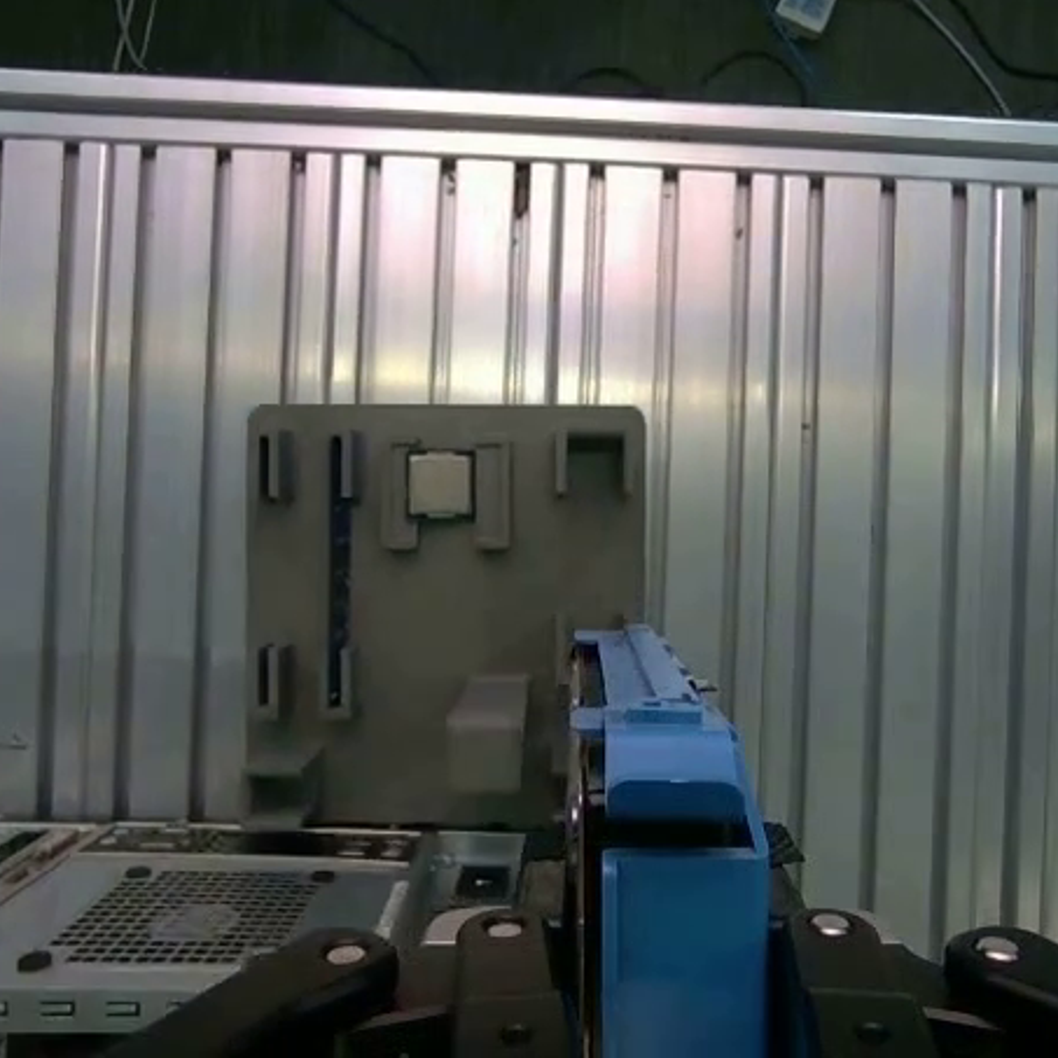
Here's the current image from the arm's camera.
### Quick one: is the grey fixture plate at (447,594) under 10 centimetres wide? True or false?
False

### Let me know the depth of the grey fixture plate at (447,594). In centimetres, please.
~48 centimetres

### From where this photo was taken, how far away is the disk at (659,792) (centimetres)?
~12 centimetres

